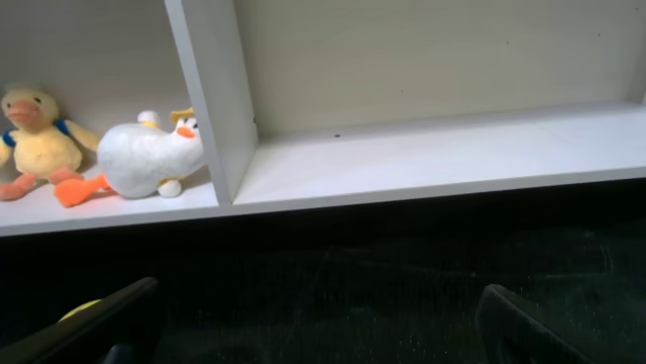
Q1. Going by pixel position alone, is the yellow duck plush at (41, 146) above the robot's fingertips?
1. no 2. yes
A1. 2.

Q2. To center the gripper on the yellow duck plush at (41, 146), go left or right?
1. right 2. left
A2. 2.

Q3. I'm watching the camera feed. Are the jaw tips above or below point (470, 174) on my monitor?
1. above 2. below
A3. 2.

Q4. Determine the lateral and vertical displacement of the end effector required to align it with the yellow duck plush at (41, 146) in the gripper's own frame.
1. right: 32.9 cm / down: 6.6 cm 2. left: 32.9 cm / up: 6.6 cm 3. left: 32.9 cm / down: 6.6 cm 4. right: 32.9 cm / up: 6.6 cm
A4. 3.

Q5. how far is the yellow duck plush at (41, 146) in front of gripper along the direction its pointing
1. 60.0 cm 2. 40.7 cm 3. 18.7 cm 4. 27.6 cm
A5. 4.

